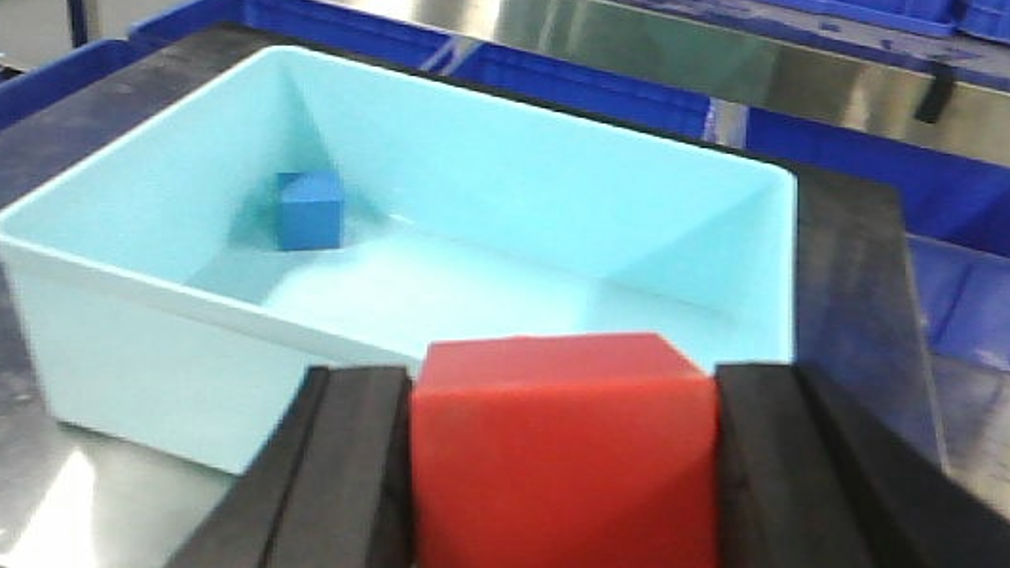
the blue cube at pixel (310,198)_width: 3.6 centimetres
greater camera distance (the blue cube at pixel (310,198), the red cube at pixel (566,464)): the blue cube
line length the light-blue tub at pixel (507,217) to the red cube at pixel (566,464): 47.6 centimetres
